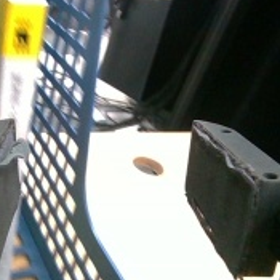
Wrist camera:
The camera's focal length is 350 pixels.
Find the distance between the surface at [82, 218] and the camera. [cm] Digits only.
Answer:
23.7
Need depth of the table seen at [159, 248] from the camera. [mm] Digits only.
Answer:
365
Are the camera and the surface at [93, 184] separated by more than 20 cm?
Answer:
Yep.
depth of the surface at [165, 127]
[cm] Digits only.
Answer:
184.7
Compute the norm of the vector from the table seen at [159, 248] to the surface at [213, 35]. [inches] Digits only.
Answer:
54.2
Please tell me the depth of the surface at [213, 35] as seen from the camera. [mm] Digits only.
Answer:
1588
